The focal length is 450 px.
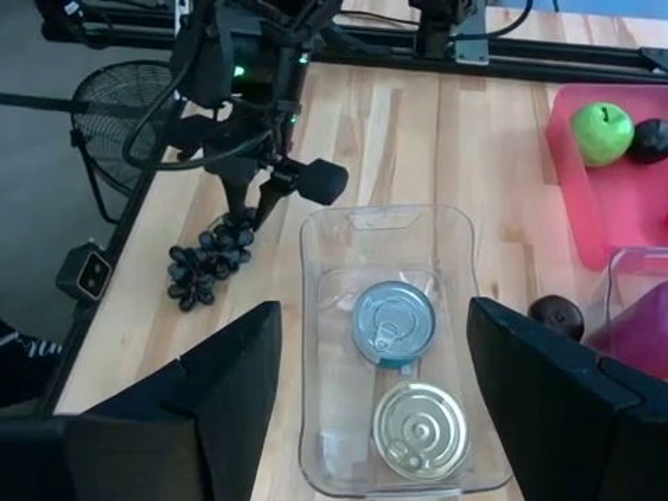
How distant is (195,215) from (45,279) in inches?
47.19

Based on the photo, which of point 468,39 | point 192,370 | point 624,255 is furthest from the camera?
point 468,39

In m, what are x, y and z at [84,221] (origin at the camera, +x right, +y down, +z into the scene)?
(-0.875, -0.100, 1.593)

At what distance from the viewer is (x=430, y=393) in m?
0.41

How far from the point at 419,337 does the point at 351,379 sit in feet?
0.27

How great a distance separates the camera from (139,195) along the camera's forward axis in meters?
0.59

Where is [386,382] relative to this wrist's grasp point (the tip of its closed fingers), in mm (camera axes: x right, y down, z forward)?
(42, 118, 358)

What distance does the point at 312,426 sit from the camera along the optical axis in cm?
44.8

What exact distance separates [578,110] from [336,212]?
34.0 cm

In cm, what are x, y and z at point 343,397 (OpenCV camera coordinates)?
(0.9, 14.9, 46.1)

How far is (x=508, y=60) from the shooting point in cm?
69.4

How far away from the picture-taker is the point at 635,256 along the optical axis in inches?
17.43

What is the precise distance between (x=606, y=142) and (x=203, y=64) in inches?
18.83

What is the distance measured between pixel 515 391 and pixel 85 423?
0.07 m

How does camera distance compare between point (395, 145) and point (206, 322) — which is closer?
point (206, 322)

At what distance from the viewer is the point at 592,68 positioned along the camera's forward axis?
68.3cm

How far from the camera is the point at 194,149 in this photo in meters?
0.45

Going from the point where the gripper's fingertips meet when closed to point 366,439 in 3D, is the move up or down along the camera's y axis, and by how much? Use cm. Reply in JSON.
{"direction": "down", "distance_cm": 16.6}

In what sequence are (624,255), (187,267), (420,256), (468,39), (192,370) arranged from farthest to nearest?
1. (468,39)
2. (420,256)
3. (187,267)
4. (624,255)
5. (192,370)

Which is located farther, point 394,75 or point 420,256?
point 394,75

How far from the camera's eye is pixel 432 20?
2.101 feet

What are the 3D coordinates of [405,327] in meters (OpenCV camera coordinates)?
(0.073, 0.079, 0.461)

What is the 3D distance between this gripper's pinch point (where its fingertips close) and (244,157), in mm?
324

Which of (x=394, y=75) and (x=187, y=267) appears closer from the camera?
(x=187, y=267)

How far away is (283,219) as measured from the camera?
570mm

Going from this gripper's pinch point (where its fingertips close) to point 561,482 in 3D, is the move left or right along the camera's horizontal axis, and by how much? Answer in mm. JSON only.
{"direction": "right", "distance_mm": 23}

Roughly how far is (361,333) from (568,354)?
39.1 cm
